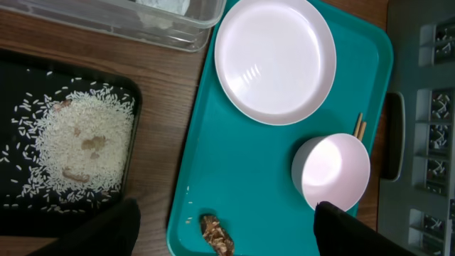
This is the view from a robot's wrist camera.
Prompt: can u tell if the white bowl near <330, 163> is left or right of gripper
Options: right | left
Response: right

Prompt: How far to go forward till I'm level with the white bowl near <330, 163>?
Options: 0.239m | 0.518m
Response: 0.239m

